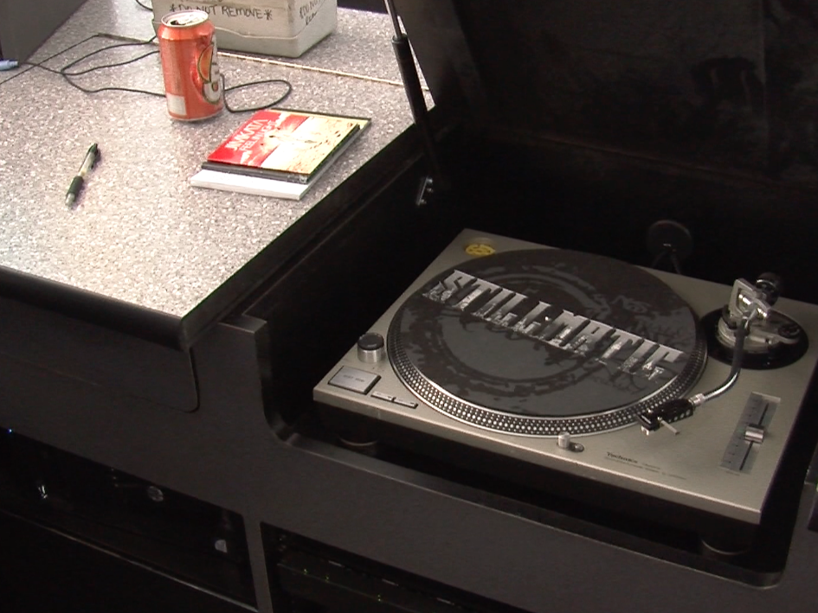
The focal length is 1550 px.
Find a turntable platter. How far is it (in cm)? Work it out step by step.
Location: (545, 344)
Endpoints: (387, 341), (703, 344)
Span in the image = sqrt((703 - 387)**2 + (344 - 341)**2) = 316 px
True span ~ 31.9 cm
Depth = focal length * true span / span in the image = 1550 * 31.9 / 316 = 156.5 cm
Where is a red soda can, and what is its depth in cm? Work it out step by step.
Location: (190, 66)
Endpoints: (183, 11), (197, 119)
Span in the image = sqrt((197 - 183)**2 + (119 - 11)**2) = 109 px
True span ~ 12.2 cm
Depth = focal length * true span / span in the image = 1550 * 12.2 / 109 = 173.5 cm
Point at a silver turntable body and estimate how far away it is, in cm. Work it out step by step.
Location: (576, 373)
Endpoints: (373, 328), (795, 417)
Span in the image = sqrt((795 - 373)**2 + (417 - 328)**2) = 431 px
True span ~ 42.6 cm
Depth = focal length * true span / span in the image = 1550 * 42.6 / 431 = 153.2 cm
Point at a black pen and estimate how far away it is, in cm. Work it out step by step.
Location: (81, 175)
Endpoints: (67, 206), (95, 143)
Span in the image = sqrt((95 - 67)**2 + (206 - 143)**2) = 69 px
True span ~ 7.4 cm
Depth = focal length * true span / span in the image = 1550 * 7.4 / 69 = 166.2 cm
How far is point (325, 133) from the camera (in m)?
1.705
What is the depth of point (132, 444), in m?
1.624
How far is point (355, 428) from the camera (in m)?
1.542
